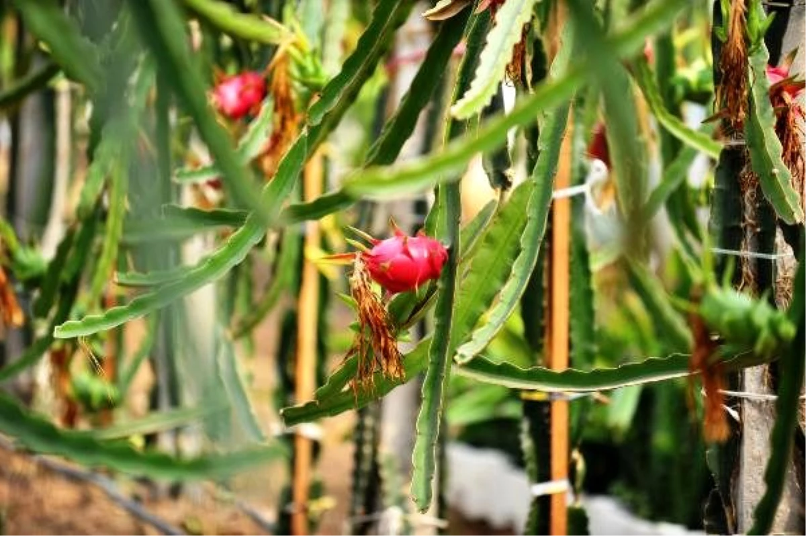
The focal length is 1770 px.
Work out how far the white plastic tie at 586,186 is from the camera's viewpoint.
About 8.3 feet
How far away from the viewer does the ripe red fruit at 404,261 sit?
About 6.6 feet
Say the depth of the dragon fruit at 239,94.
About 8.7 feet
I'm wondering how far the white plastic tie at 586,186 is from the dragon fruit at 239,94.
About 1.8 feet
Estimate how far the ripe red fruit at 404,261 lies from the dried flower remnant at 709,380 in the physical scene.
About 1.2 feet
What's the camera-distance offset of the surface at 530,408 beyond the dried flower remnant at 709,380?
About 2.3 feet
